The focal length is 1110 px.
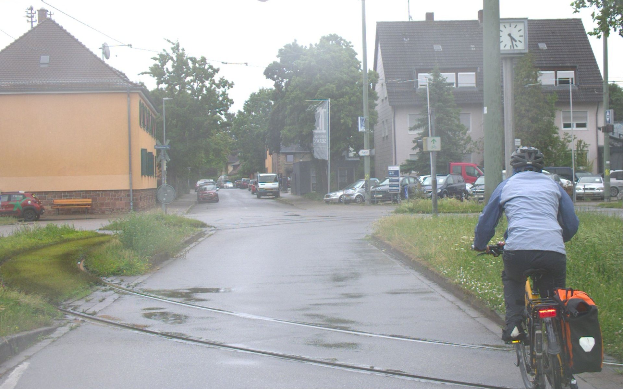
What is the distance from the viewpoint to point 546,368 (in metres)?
5.95

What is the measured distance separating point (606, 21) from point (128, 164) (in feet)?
119

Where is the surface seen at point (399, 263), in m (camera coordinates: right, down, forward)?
(1.66, 1.33, 20.46)

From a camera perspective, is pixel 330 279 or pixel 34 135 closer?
pixel 330 279

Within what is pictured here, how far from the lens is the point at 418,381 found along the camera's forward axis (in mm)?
8125

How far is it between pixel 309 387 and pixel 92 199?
174 ft

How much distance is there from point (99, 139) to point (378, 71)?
24.8 metres

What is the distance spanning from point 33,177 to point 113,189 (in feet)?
14.1

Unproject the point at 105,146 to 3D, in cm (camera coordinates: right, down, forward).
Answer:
(-1101, -236, 6019)

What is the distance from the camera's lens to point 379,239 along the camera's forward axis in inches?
1160

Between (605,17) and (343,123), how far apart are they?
49030 millimetres

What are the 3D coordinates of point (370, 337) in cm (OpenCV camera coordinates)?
(58, 139, 1056)

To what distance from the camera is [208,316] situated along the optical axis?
41.6 ft

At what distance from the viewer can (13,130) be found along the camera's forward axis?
196 ft

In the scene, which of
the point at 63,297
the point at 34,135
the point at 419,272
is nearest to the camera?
the point at 63,297

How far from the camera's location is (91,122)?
60090mm

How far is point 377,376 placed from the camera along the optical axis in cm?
848

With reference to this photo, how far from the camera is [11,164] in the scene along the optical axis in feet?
196

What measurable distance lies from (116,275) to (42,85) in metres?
43.9

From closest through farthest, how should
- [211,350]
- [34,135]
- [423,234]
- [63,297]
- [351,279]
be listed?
[211,350]
[63,297]
[351,279]
[423,234]
[34,135]

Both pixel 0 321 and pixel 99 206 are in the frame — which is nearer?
pixel 0 321

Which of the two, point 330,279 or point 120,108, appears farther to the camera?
point 120,108

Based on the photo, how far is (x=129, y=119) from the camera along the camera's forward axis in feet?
198
